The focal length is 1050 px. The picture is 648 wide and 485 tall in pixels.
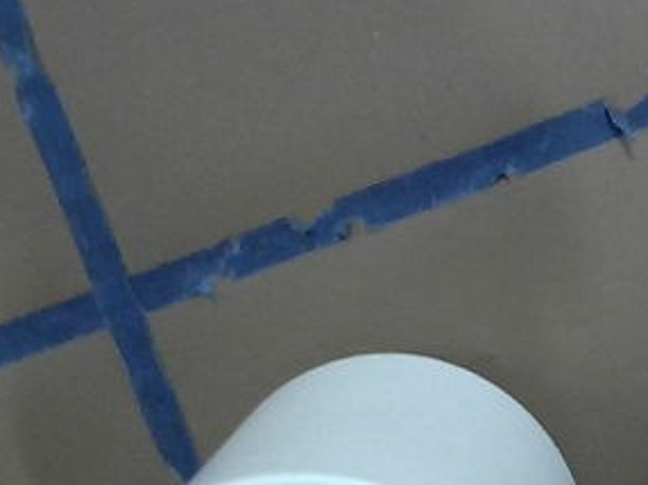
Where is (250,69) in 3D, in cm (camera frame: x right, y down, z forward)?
(-1.7, -4.0, 24.5)

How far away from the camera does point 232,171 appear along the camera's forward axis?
0.250 meters

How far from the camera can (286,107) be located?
24.4 centimetres

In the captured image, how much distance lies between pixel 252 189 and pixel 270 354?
4.0cm

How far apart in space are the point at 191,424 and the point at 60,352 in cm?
3.7

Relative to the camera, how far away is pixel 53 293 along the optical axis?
0.869 ft

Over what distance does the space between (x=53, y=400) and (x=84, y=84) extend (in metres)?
0.077

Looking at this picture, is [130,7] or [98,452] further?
[98,452]

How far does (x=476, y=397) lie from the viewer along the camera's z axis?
22.8 centimetres

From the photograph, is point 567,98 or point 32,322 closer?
point 567,98

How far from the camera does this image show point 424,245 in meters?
0.243

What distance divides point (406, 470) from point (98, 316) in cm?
11.2

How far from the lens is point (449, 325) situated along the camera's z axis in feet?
0.804

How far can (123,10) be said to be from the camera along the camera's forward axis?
9.81 inches

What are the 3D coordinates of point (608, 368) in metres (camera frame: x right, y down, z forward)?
(0.065, 0.029, 0.239)

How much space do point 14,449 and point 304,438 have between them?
0.361 feet

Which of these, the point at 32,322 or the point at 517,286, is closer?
the point at 517,286

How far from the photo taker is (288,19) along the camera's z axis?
9.48 inches

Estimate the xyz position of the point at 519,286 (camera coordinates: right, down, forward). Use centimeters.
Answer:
(4.5, 1.0, 24.0)

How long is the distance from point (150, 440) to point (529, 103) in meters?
0.122

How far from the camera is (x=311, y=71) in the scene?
0.793 feet
